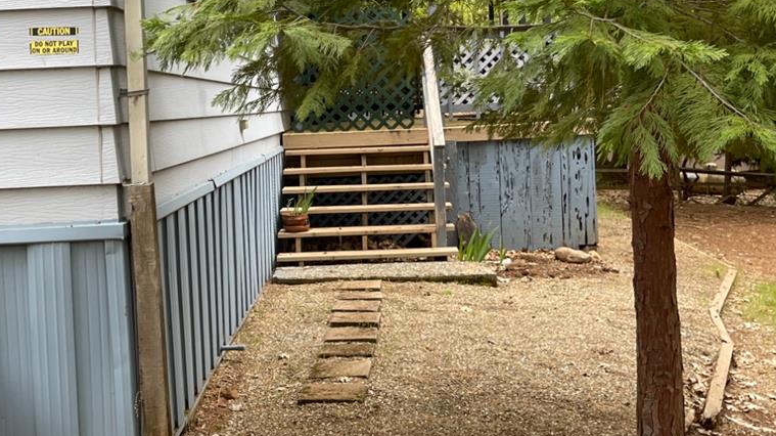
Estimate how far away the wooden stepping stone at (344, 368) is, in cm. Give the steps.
Edge pixels: (312, 369), (370, 369)
Actual size: about 34.8 cm
Size in pixels = 370 - 312 = 58 px
Focal length: about 1000 px
Distance from the camera = focal length * actual size / size in pixels = 1000 * 34.8 / 58 = 600.0 cm
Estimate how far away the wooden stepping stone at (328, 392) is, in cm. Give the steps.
Edge pixels: (298, 394), (367, 392)
Actual size: about 38.6 cm
Size in pixels = sqrt((367 - 298)^2 + (394 - 392)^2) = 69 px
Distance from the camera = focal length * actual size / size in pixels = 1000 * 38.6 / 69 = 559.4 cm
